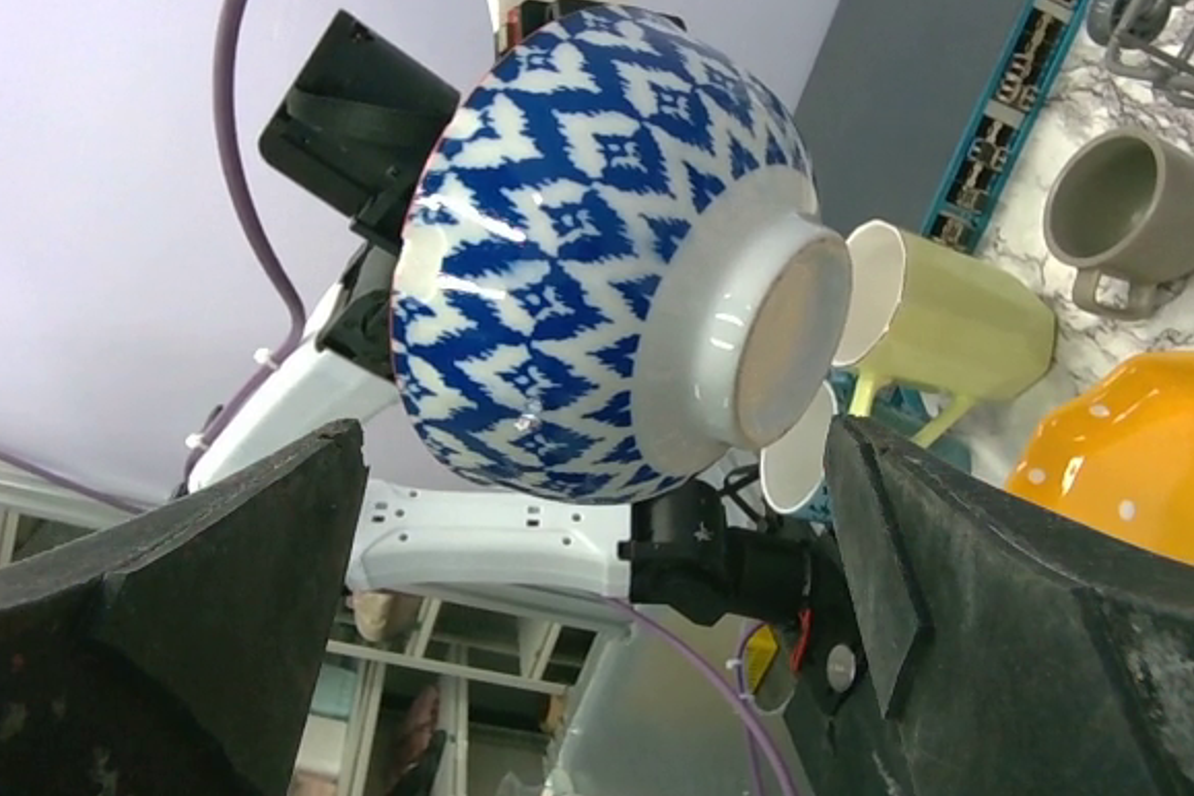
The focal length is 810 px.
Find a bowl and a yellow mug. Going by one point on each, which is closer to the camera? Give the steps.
Bowl: at (621, 293), depth ≈ 14.0 cm
Yellow mug: at (939, 322), depth ≈ 40.9 cm
Depths: 14.0 < 40.9
Closer: bowl
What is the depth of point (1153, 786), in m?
0.06
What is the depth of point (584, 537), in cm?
53.5
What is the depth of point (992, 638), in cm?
8.6
